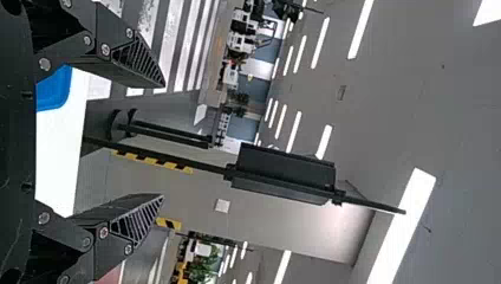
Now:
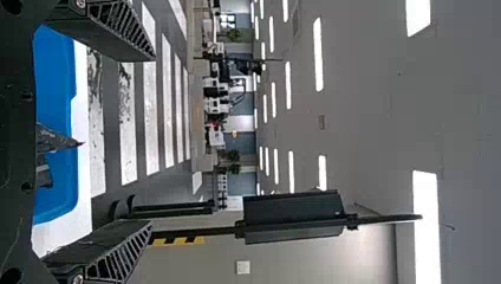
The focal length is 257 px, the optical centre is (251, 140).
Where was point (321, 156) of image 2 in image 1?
[329, 126]
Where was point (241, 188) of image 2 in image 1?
[240, 133]
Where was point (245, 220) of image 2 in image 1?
[236, 165]
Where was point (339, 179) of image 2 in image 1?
[339, 153]
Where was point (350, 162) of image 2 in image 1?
[355, 140]
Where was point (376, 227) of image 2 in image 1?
[357, 209]
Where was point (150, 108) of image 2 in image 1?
[172, 24]
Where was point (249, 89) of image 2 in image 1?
[278, 35]
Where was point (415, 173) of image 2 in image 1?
[415, 171]
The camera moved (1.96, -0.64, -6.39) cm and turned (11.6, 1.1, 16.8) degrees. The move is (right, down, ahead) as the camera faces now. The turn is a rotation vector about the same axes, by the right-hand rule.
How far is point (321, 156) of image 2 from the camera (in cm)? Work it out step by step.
Same point in image 1: (329, 126)
Lens distortion: small
With the camera's turn undone = (329, 126) rotated by (-11.6, -1.1, -16.8) degrees = (324, 156)
Disparity in x = 324 - 321 = 3 px, too small to triangulate
Depth by eye ≈ 438.0 cm
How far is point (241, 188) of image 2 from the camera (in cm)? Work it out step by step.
Same point in image 1: (240, 133)
Lens distortion: small
With the camera's turn undone = (240, 133) rotated by (-11.6, -1.1, -16.8) degrees = (241, 189)
Disparity in y = 189 - 188 = 1 px, too small to triangulate
Depth by eye ≈ 1129.0 cm
